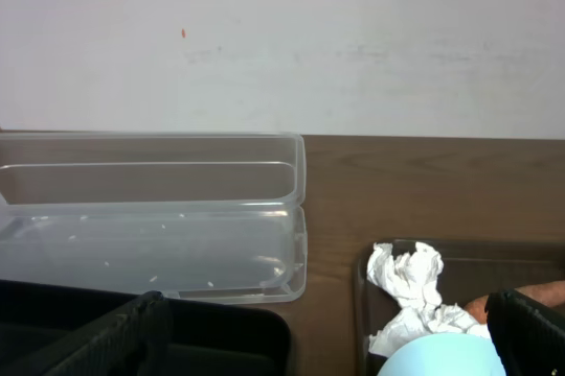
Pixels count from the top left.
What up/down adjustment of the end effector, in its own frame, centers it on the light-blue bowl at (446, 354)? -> 11.1 cm down
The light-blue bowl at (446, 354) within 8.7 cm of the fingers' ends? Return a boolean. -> false
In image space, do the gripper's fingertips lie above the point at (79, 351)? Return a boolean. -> true
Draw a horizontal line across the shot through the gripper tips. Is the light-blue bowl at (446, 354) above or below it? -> below
